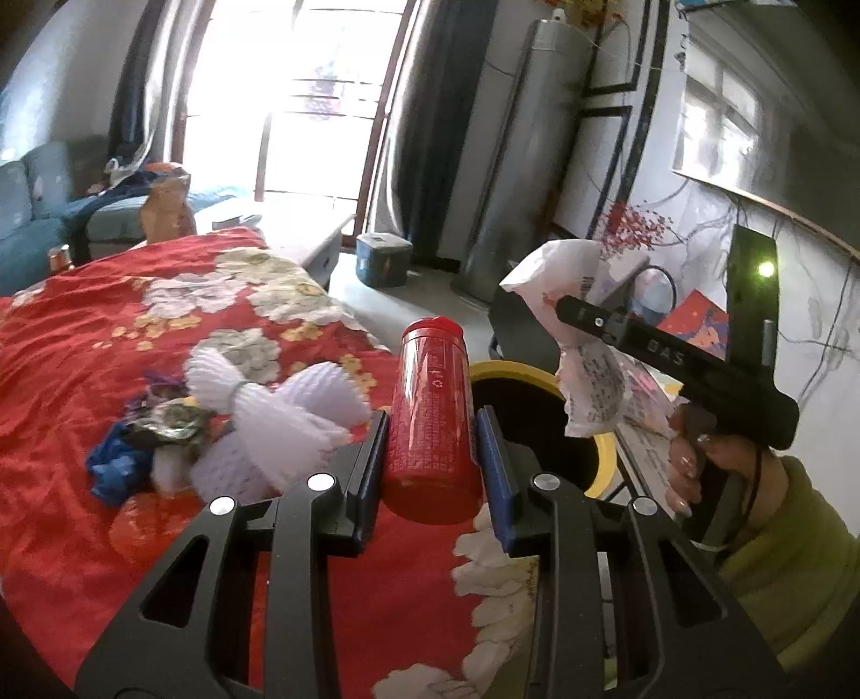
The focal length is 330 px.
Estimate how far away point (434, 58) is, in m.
1.355
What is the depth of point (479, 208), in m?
1.788
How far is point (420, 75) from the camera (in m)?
1.404
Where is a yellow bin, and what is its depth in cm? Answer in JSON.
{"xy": [527, 401], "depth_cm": 53.5}
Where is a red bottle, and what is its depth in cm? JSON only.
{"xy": [431, 479], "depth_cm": 8.7}
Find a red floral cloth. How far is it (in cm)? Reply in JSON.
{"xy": [398, 617], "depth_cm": 15.0}
